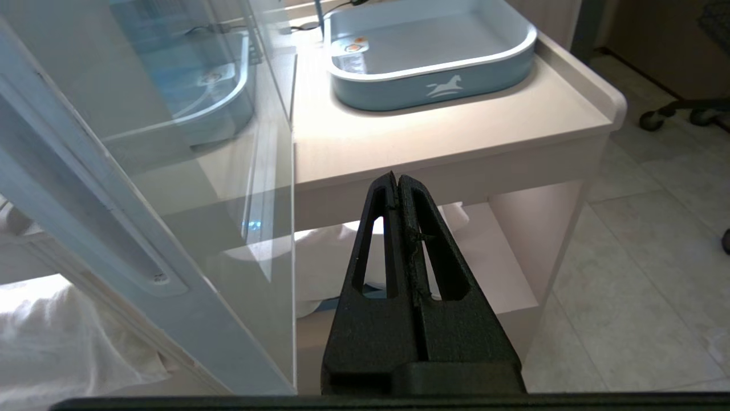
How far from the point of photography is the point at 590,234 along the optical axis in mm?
1398

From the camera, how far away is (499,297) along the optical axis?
0.860 m

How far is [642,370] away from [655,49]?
1.694 m

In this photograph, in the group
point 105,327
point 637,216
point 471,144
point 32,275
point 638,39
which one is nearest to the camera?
point 471,144

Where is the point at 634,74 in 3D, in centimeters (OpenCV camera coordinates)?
(149.6, -74.3, 203.5)

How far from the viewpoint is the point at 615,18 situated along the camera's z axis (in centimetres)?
212.1

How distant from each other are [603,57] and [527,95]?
7.071ft

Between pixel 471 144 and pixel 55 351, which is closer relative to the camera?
pixel 471 144

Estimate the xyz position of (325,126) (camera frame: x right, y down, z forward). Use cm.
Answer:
(-6.3, -12.7, 57.6)

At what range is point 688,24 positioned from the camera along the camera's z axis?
5.554ft

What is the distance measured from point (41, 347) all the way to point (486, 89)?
3.605 ft

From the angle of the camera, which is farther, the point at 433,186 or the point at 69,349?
the point at 69,349

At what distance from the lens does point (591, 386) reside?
1.022 metres

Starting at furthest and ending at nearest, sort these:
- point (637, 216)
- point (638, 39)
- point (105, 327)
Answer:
point (638, 39)
point (637, 216)
point (105, 327)

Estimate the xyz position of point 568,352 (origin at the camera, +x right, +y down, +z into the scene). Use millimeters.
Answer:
(626, 445, 1131)

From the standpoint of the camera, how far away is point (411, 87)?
1.826ft

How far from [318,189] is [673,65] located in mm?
2183

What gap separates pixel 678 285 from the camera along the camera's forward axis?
4.008 ft

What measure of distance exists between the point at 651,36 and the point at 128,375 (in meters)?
2.636

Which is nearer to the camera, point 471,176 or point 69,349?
point 471,176

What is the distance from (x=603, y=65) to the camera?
2123 millimetres

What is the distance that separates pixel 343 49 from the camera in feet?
1.987

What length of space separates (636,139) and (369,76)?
169.1cm
